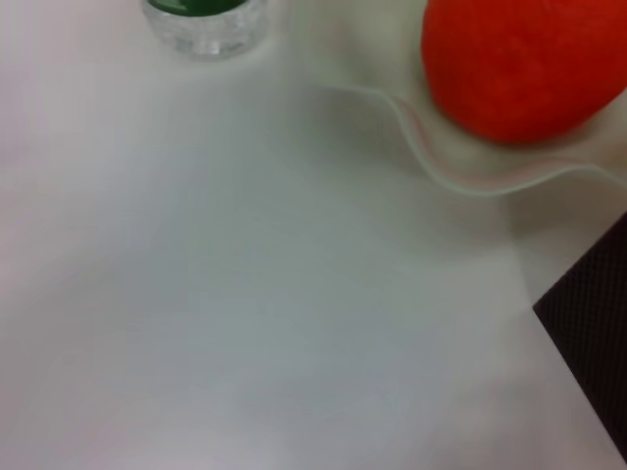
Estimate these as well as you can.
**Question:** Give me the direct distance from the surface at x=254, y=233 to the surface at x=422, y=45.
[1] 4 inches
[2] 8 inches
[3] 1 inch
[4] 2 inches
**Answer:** [1] 4 inches

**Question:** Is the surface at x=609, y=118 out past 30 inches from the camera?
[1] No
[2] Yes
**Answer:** [1] No

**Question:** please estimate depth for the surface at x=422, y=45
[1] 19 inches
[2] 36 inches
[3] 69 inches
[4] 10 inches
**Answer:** [4] 10 inches

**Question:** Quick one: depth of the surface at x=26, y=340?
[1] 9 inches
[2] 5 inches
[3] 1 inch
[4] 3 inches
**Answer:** [1] 9 inches

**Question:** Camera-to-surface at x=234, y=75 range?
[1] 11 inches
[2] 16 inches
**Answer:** [1] 11 inches

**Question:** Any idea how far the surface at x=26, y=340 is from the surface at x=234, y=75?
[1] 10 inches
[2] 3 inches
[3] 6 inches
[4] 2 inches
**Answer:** [3] 6 inches

